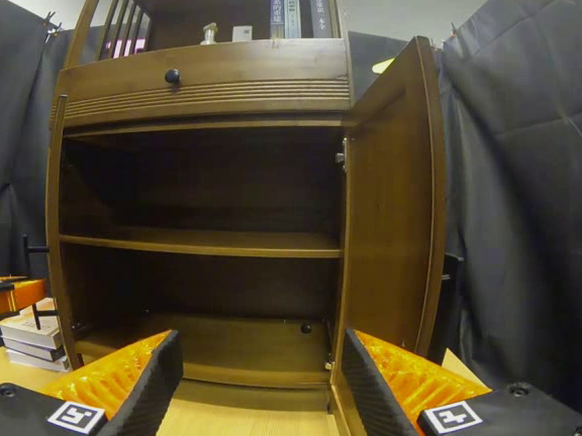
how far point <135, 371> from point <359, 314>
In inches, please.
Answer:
Somewhere around 13.7 inches.
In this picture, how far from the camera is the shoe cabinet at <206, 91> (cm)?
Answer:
Maybe 47.2 centimeters.
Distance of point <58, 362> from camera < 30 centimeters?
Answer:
No.
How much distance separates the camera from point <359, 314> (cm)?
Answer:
Maybe 40.6 centimeters.
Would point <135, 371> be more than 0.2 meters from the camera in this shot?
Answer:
No.
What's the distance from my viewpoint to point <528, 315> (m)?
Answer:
I'd estimate 0.769 meters.
